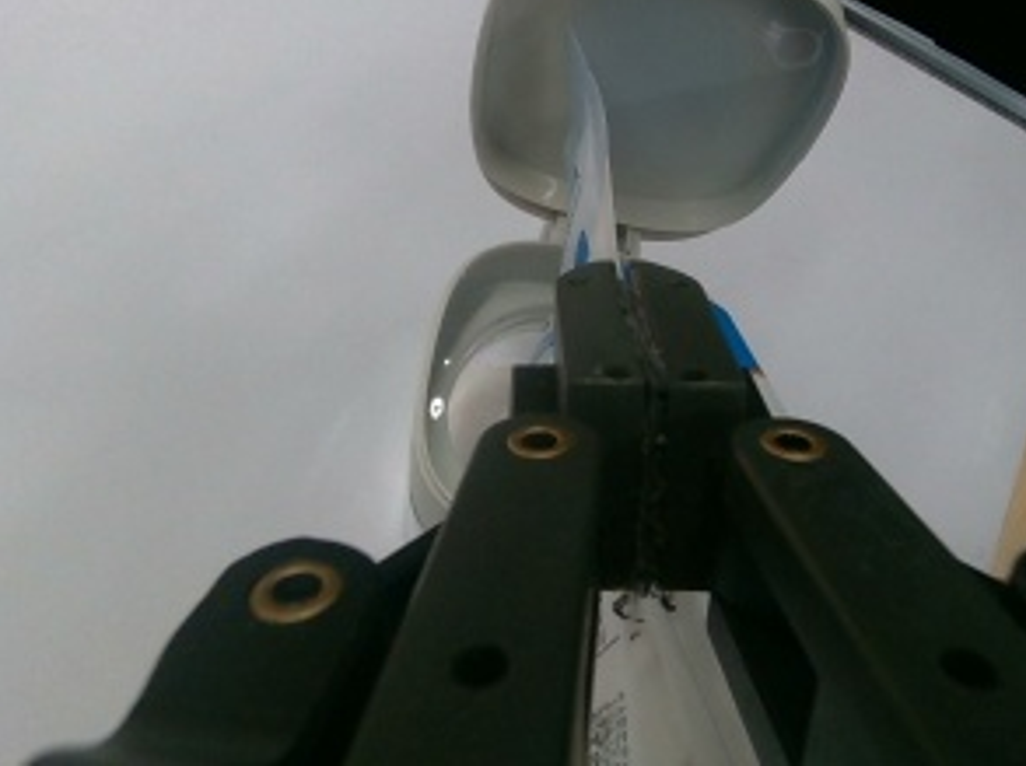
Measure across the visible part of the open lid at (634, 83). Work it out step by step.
Physical span ≈ 7.5 cm
Opposite edges: (474, 83), (842, 83)
Span in pixels = 842 − 474 = 368 px
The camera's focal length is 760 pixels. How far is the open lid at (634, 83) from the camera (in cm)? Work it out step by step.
Depth = focal length × physical span / span in pixels = 760 × 7.5 / 368 = 15.5 cm
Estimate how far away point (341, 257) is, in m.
0.29
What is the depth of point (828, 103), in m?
0.16
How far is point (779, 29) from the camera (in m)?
0.14
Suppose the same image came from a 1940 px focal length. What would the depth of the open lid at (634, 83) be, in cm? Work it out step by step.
Depth = focal length × physical span / span in pixels = 1940 × 7.5 / 368 = 39.5 cm
